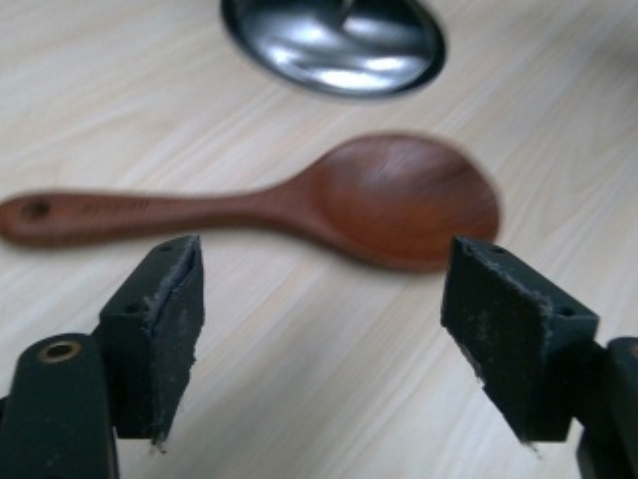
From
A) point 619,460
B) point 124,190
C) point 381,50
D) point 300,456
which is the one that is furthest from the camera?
point 381,50

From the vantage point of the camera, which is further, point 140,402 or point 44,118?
point 44,118

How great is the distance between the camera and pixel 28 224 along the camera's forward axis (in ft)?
0.501

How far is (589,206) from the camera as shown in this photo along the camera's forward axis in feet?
0.808

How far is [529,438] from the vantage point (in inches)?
3.04

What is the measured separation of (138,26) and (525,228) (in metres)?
0.238

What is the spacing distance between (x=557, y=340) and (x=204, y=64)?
0.731ft

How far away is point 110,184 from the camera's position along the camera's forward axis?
18.4 centimetres

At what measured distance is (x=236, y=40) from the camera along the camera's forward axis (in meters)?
0.250

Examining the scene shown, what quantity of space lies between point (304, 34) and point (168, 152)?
0.118 meters

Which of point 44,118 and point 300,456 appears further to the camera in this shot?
point 44,118

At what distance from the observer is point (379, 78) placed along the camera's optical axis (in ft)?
0.842

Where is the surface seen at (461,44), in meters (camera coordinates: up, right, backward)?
(0.133, 0.097, -0.302)

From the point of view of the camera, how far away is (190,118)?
0.698 ft

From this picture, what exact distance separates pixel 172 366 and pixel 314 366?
95 mm

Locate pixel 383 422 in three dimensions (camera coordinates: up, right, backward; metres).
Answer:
(-0.067, 0.023, -0.161)

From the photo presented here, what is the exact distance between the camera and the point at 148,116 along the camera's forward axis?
0.682 ft
